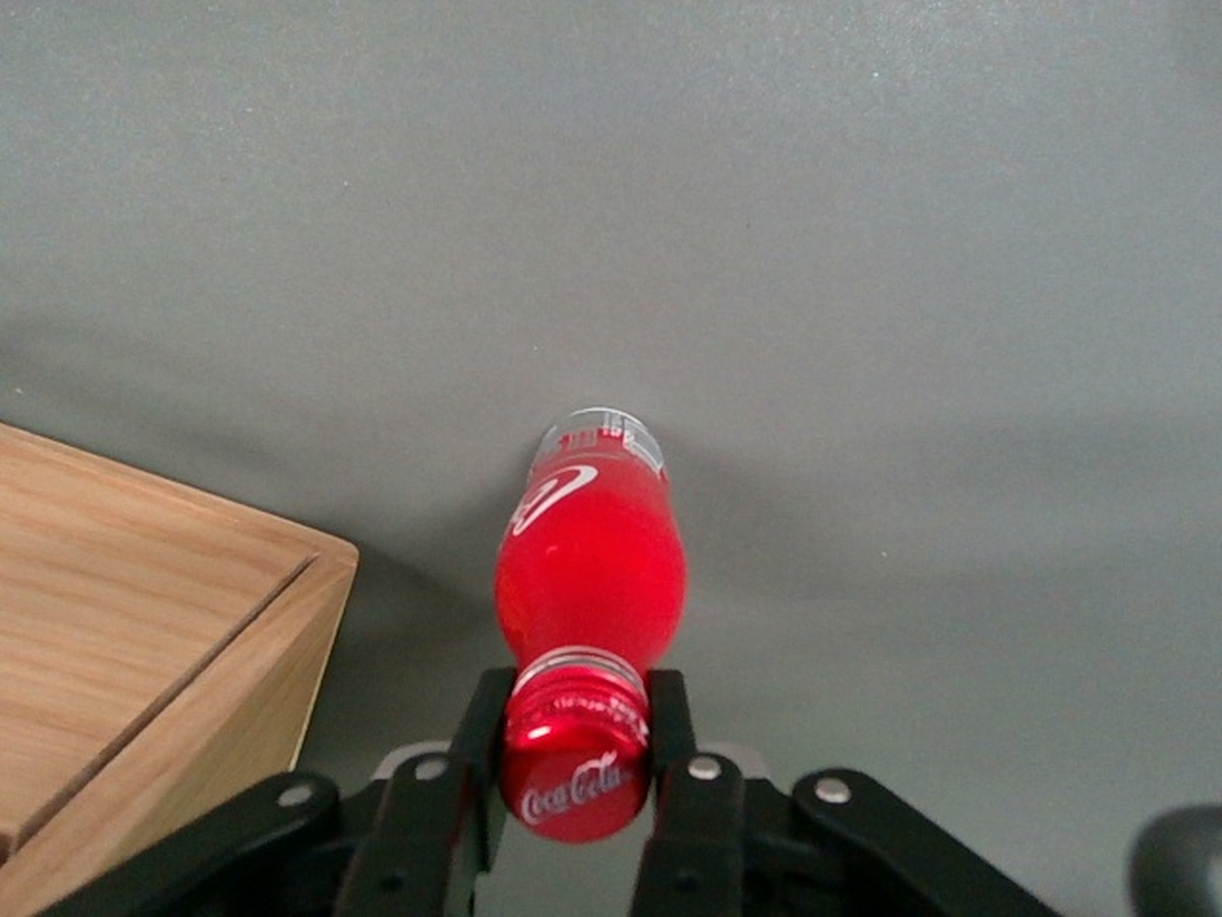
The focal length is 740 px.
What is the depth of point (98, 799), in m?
0.151
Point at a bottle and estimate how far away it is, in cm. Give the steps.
Position in the image: (589, 562)
Endpoints: (499, 624), (678, 624)
Size in pixels = 678 − 499 = 179 px
Actual size ≈ 4.3 cm
Depth = focal length × actual size ÷ size in pixels = 740 × 4.3 ÷ 179 = 17.8 cm
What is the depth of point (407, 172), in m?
0.269
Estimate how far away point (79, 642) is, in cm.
18.9
